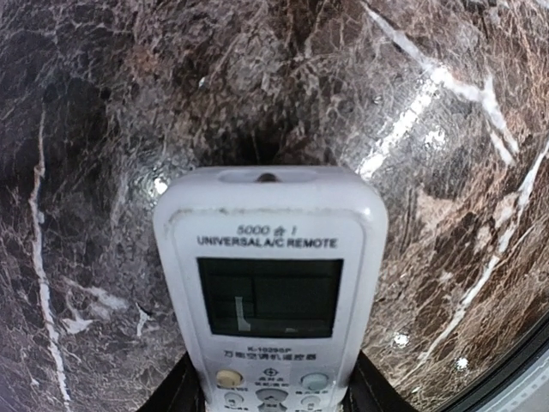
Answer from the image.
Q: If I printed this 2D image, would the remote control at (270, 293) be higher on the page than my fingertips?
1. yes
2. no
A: 1. yes
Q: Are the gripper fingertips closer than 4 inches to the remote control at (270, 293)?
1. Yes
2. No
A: 1. Yes
